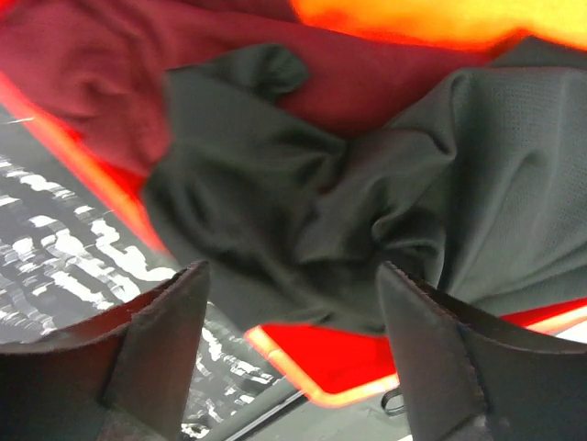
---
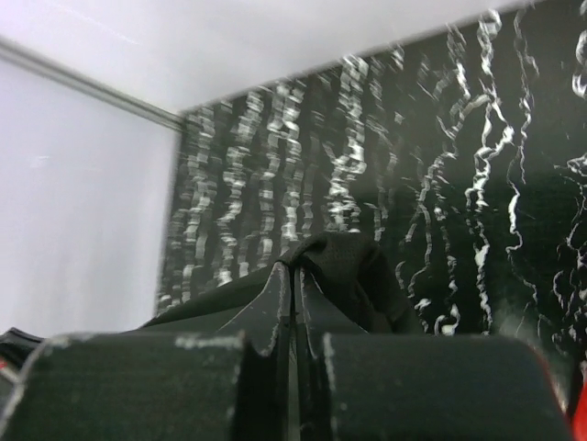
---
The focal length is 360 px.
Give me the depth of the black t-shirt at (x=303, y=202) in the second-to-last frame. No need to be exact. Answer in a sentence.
The black t-shirt at (x=303, y=202) in the second-to-last frame appears at a camera distance of 16 centimeters.
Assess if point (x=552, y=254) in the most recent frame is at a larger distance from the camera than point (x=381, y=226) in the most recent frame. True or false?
False.
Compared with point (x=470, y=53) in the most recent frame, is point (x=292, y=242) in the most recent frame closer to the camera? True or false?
False.
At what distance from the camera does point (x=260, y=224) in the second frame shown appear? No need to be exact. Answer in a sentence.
The distance between the lens and point (x=260, y=224) in the second frame shown is 70 centimeters.
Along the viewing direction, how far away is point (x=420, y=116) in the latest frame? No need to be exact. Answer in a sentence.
As far as I can tell, point (x=420, y=116) in the latest frame is 54 centimeters from the camera.
